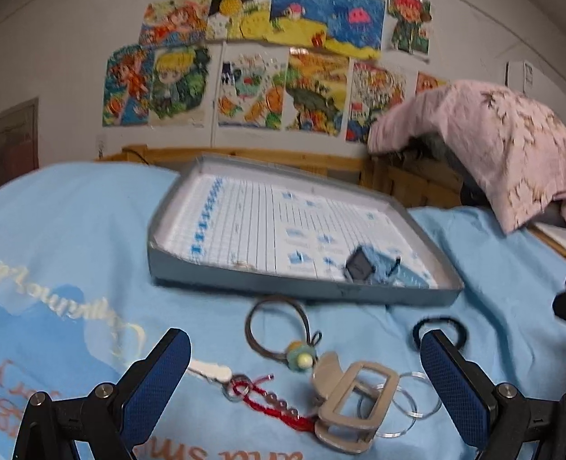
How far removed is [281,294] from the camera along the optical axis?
9.44 inches

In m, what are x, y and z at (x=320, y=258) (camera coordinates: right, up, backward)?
(0.043, -0.032, -0.310)

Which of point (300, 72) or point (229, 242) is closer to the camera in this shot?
point (229, 242)

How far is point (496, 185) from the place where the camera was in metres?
0.416

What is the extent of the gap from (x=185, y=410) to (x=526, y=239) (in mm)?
541

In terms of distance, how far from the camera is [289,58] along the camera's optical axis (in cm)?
98.5

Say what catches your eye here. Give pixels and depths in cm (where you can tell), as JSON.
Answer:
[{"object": "green bead", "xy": [300, 356], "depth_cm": 19.2}, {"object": "red cord bracelet", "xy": [265, 403]}]

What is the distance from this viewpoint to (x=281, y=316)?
23.7 centimetres

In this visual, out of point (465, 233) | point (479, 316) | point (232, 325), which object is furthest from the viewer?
point (465, 233)

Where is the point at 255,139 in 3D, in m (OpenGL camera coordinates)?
(-0.117, 0.375, -1.105)

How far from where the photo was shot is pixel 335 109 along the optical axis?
108.2 centimetres

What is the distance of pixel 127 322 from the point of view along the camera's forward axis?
189 mm

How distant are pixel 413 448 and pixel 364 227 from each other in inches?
12.63

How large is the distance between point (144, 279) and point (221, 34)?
1104 mm

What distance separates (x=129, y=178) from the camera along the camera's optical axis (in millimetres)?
325

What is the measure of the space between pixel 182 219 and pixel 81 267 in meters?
0.136

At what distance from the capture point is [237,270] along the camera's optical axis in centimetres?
22.3

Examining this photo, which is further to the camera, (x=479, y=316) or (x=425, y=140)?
(x=425, y=140)
